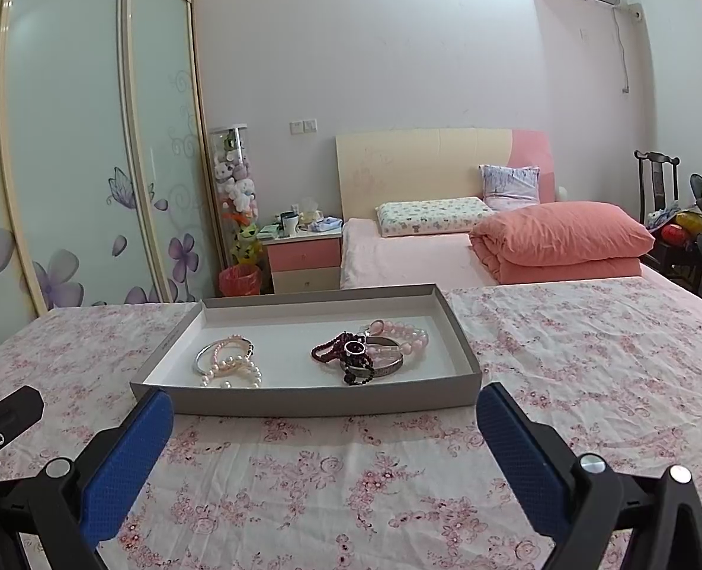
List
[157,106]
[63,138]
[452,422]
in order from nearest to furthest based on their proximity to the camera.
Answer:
[452,422] → [63,138] → [157,106]

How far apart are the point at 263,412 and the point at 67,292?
1.18 meters

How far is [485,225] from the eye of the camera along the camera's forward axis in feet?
4.78

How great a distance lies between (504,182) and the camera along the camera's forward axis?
2123 mm

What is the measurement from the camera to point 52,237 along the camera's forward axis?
3.101 ft

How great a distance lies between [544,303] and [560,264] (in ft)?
2.80

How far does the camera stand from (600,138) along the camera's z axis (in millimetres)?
2171

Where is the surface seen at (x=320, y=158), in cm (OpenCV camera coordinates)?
(-19.5, -82.9, 230.0)

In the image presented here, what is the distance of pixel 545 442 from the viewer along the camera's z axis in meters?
0.07

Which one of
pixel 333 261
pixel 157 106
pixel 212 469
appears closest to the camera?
pixel 212 469

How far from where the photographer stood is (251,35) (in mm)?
1988

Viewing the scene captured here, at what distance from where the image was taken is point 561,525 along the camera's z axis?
5.6 centimetres

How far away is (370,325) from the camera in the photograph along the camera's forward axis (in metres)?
0.43

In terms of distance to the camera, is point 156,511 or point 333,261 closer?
point 156,511

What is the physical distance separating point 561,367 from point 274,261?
198.1cm

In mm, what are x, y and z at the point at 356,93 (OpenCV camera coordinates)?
(54, -1242, 2151)

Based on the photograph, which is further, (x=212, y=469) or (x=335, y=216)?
(x=335, y=216)

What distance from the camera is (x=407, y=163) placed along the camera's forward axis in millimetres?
2233

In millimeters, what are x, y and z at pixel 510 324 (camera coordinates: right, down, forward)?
(198, 49, 421)

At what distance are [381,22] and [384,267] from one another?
67.62 inches

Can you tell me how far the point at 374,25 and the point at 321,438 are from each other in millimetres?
2511

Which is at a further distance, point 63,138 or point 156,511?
point 63,138

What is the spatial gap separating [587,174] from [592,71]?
84.4 cm
